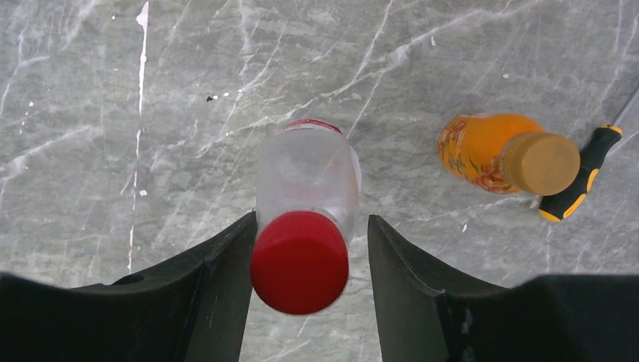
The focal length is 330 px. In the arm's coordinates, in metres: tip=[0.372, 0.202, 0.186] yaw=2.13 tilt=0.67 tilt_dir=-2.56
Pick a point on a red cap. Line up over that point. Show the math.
Red cap: pixel (300, 254)
Where the gripper would land: (312, 220)
Gap right in the picture ≈ 0.000 m
Gap up in the picture ≈ 0.007 m (measured in the arm's xy plane; from this camera angle, the point appears below the landing spot)
Picture right, in the arm's axes = (cos(yaw), sin(yaw)) = (cos(2.13), sin(2.13)) = (-0.531, 0.848)
Picture up, in the arm's axes = (-sin(yaw), cos(yaw)) = (-0.848, -0.531)
Move = gap right · picture right + gap up · picture up = 0.000 · (-0.531, 0.848) + 0.007 · (-0.848, -0.531) = (-0.006, -0.004) m
Goal = tip + move = (0.372, 0.202) + (-0.006, -0.004) = (0.366, 0.198) m
Length of the move = √((-0.006)² + (-0.004)²) = 0.007 m
Lined up before the move (within 0.02 m)? 0.007 < 0.02, so yes
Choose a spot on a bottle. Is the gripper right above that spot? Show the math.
Bottle: pixel (499, 152)
Where the gripper would land: (312, 220)
Gap right in the picture ≈ 0.126 m
Gap up in the picture ≈ 0.021 m
Picture right, in the arm's axes = (cos(yaw), sin(yaw)) = (cos(2.13), sin(2.13)) = (-0.531, 0.848)
Picture up, in the arm's axes = (-sin(yaw), cos(yaw)) = (-0.848, -0.531)
Move = gap right · picture right + gap up · picture up = 0.126 · (-0.531, 0.848) + 0.021 · (-0.848, -0.531) = (-0.085, 0.096) m
Goal = tip + move = (0.372, 0.202) + (-0.085, 0.096) = (0.287, 0.298) m
Length of the move = √((-0.085)² + 0.096²) = 0.128 m
Lined up (within 0.02 m)? 0.128 ≥ 0.02, so no
